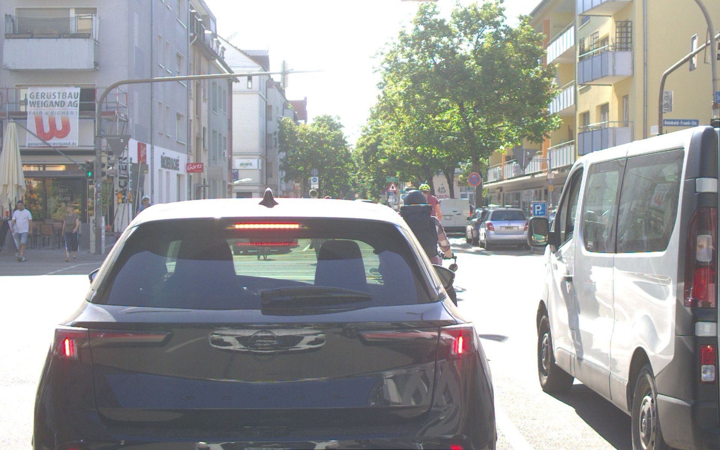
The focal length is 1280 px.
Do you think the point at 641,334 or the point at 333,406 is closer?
the point at 333,406

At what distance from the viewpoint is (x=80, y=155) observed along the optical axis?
154ft

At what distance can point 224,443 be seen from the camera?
4533 mm

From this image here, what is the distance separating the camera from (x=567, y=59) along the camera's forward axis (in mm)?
66979

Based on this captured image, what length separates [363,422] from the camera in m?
4.55

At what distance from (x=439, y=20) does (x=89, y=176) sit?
17.7m

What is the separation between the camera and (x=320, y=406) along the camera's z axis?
14.8ft

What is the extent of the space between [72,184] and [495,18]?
2054 cm

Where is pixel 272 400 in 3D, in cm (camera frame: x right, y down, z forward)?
(-30, 63, 453)

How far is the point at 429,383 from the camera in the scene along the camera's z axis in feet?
15.1

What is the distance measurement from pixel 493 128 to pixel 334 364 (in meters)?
51.7

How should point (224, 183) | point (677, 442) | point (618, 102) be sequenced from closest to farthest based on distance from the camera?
point (677, 442) → point (618, 102) → point (224, 183)

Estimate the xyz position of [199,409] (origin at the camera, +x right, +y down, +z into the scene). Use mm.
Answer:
(-570, 676, 4623)

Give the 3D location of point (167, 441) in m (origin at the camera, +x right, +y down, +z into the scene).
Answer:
(-0.67, 0.77, 4.53)

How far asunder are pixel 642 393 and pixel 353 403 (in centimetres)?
330

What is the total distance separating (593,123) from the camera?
58.9m

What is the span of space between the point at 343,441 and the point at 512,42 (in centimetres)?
4976

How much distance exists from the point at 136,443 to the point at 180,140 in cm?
5267

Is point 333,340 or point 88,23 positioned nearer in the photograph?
point 333,340

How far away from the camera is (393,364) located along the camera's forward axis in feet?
15.4

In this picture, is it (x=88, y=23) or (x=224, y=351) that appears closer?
(x=224, y=351)

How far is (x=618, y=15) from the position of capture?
5123 cm

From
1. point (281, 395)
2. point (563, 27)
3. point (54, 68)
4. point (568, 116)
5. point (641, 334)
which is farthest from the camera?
point (563, 27)
